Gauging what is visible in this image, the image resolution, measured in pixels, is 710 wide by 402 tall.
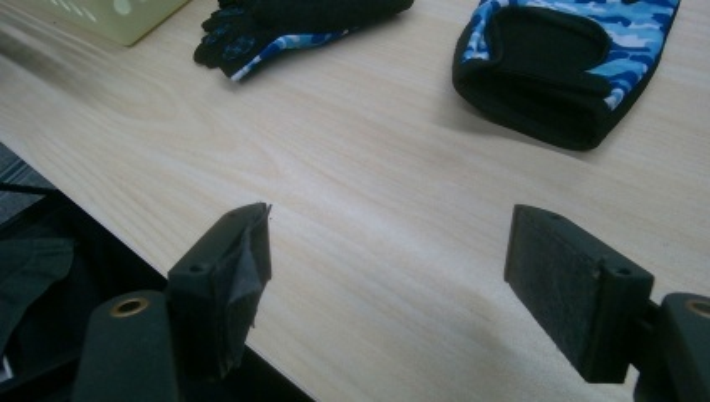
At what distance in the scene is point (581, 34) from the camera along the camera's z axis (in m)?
0.17

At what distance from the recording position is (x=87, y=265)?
0.924 feet

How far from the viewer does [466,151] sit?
15.9cm

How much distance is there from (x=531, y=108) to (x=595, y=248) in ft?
0.32

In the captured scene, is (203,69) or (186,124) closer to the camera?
(186,124)

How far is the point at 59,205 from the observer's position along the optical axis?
32.3cm

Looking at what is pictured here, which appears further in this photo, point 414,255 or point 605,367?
point 414,255

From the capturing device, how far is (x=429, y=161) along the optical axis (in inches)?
6.26

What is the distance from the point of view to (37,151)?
197 millimetres

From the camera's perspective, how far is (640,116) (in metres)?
0.16

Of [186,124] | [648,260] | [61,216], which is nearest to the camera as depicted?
[648,260]

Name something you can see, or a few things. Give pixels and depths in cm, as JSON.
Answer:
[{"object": "blue glove", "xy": [570, 57], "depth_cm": 16.2}]

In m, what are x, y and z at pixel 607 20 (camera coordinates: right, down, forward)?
(0.120, -0.085, 0.171)

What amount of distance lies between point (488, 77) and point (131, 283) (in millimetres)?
296

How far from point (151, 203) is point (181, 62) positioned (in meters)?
0.10

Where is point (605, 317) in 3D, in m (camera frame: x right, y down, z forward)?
(0.046, 0.021, 0.066)

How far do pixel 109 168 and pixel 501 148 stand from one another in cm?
19.0

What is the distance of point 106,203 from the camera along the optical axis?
0.17 metres
